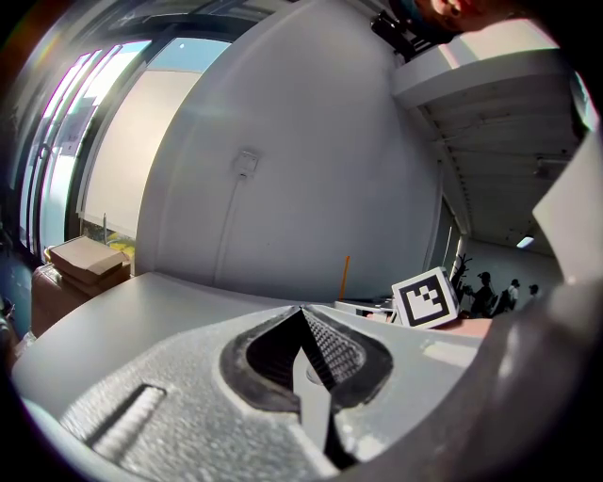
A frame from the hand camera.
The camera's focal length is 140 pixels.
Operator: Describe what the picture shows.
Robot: A wide-angle view shows a gripper in front of a light-coloured table and a plain wall, with a black-and-white marker, a thin orange stick, cardboard boxes by a bright window and silhouetted people in the distance.
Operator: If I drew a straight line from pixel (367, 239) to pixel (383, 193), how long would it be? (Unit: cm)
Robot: 33.4 centimeters
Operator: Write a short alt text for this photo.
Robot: A fisheye view from a gripper facing a pale wall, with windows on the left and people in the background on the right.
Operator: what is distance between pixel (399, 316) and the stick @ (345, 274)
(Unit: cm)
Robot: 68.2 centimeters
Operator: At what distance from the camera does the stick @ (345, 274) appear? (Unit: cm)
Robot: 80.4 centimeters
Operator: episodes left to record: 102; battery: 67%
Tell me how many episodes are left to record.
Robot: There are 102 episodes left to record.
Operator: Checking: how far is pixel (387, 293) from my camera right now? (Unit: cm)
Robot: 104.3 centimeters
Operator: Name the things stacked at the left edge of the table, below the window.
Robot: They look like brown cardboard boxes.
